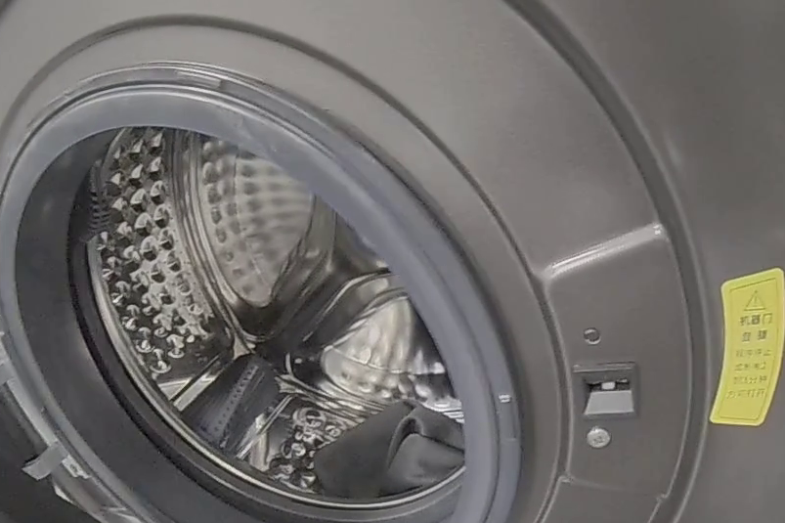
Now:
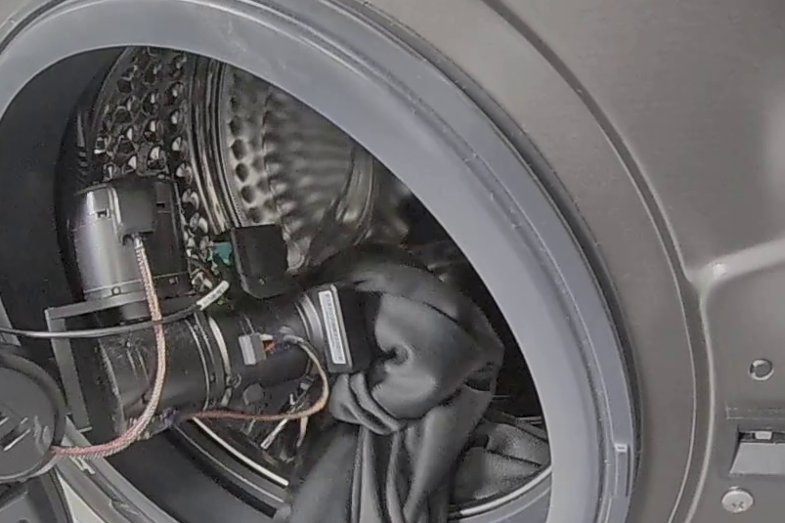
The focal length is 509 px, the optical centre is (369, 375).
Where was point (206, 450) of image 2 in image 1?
[190, 457]
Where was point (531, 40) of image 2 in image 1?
[425, 135]
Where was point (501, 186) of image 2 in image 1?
[410, 225]
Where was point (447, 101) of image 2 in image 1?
[375, 173]
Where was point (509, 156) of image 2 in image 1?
[413, 207]
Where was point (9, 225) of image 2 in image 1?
[31, 254]
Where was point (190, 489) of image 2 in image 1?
[175, 490]
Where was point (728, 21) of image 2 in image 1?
[539, 119]
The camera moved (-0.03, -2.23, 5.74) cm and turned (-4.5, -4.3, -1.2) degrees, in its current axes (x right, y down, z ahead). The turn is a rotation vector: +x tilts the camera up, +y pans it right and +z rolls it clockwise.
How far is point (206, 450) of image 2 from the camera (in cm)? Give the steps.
Same point in image 1: (190, 457)
Lens distortion: small
Without the rotation = (190, 457) rotated by (4.5, 4.3, 1.2) degrees = (232, 412)
Disparity in y = 412 - 450 = -38 px
Pixels from centre = 412 - 375 = 37 px
Depth = (focal length * move down - pixels from centre * move ahead) / disparity = (509 * (-2.23) - 37 * 5.74) / (-38) = (-1135.07 - 212.38) / (-38) = -1347.45 / (-38) = 35.5 cm
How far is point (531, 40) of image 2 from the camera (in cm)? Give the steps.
Same point in image 1: (425, 135)
Lens distortion: too large to triangulate
Estimated depth ≈ 8.1 cm
